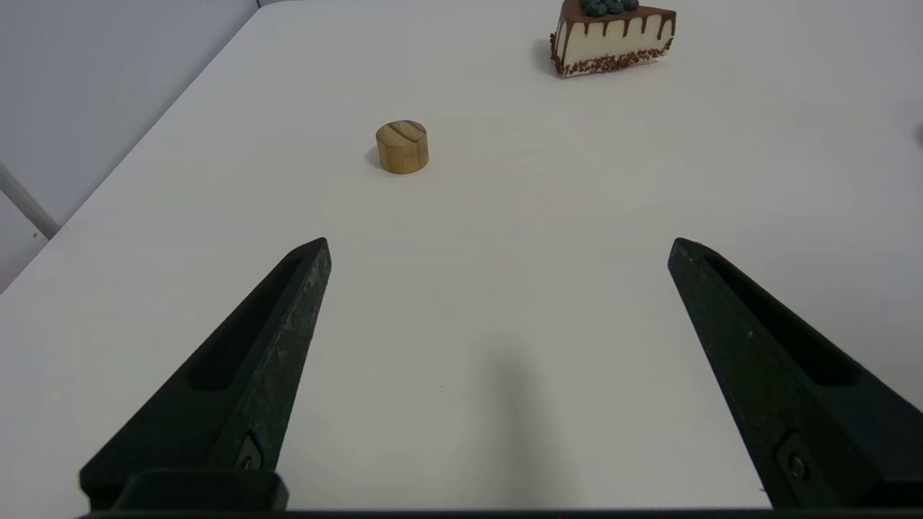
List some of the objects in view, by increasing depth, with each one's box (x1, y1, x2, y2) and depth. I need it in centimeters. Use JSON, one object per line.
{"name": "wooden cylinder block", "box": [376, 120, 429, 174], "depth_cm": 28.2}
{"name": "chocolate cake slice", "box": [551, 0, 676, 78], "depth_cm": 36.1}

